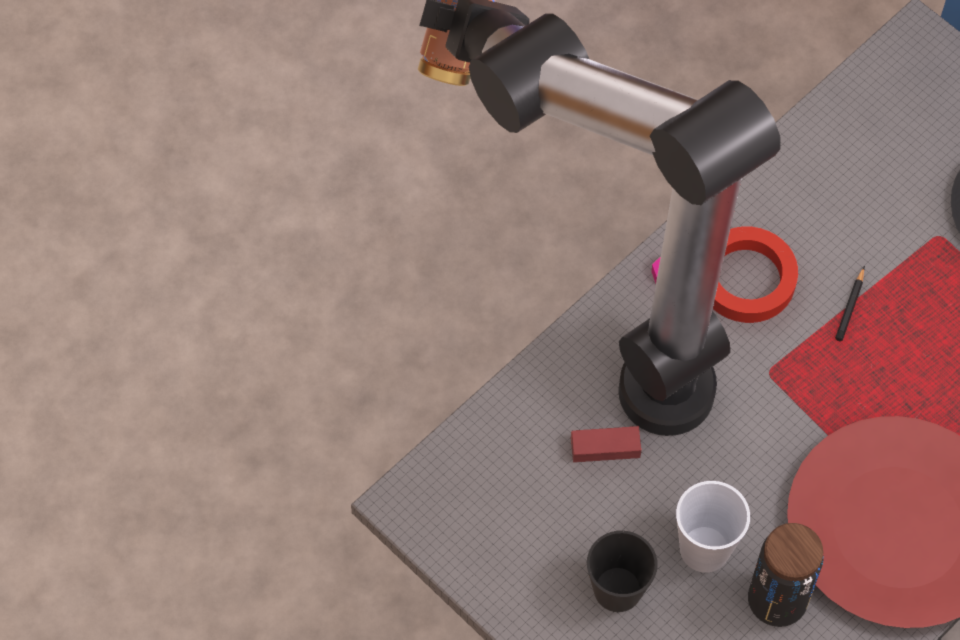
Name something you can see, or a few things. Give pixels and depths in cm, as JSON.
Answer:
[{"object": "jar", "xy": [785, 574], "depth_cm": 244.9}, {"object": "plate", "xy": [886, 519], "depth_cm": 262.8}]

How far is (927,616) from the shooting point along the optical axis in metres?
2.56

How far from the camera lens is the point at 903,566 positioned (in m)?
2.60

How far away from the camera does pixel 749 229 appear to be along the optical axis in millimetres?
2767

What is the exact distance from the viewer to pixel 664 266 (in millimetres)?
2404

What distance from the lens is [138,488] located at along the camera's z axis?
3.57 m

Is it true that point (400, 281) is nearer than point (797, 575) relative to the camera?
No

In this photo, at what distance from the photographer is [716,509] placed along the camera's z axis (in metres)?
2.59

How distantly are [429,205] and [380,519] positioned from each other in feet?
4.02

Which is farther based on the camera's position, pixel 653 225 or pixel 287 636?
pixel 653 225

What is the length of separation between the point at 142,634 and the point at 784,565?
1.30 meters

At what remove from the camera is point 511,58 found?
2.27 m

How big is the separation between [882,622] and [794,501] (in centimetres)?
16.1

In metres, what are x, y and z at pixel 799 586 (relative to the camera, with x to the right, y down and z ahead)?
(0.323, 0.269, 2.466)

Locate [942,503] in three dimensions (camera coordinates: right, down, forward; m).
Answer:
(0.500, 0.198, 2.637)

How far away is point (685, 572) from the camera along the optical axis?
2.60m

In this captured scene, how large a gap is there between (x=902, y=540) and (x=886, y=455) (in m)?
0.10

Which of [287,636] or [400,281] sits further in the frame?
[400,281]
